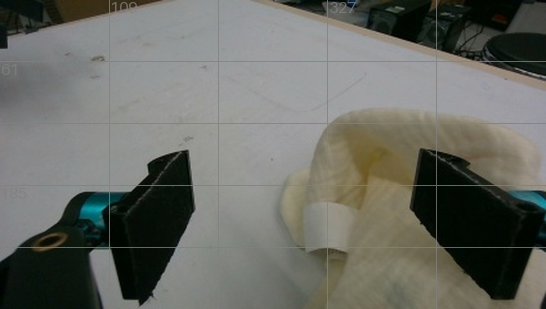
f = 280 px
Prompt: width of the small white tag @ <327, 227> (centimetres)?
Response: Approx. 2.8 centimeters.

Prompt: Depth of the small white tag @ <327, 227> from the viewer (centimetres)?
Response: Approx. 15.7 centimeters.

